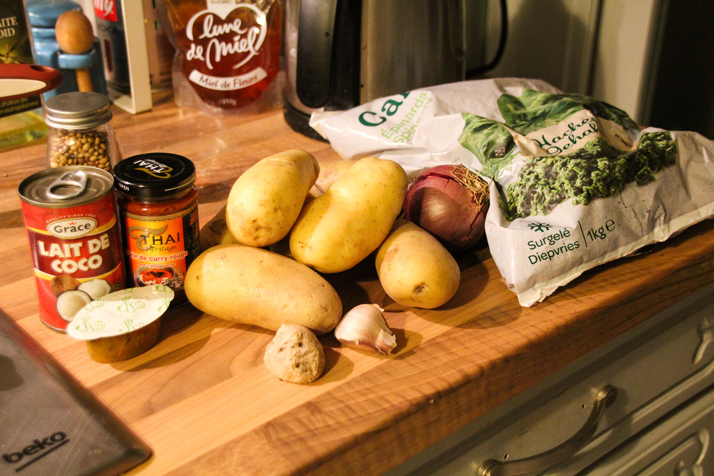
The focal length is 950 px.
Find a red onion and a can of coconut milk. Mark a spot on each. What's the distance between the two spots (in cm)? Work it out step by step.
Red onion: pixel (449, 205), depth ≈ 64.2 cm
Can of coconut milk: pixel (72, 240), depth ≈ 54.3 cm
Gap in the image plane ≈ 22.7 cm
Depth gap = 64.2 − 54.3 = 9.9 cm
Straight-line distance = √(gap in the image plane² + depth gap²) = √(22.7² + 9.9²) = 24.8 cm
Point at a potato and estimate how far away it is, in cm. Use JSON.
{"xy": [261, 289], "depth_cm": 56.8}
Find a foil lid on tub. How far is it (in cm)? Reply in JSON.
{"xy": [121, 312], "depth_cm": 55.6}
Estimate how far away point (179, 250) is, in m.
0.58
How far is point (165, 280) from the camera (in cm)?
58.6
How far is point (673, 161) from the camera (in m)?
0.67
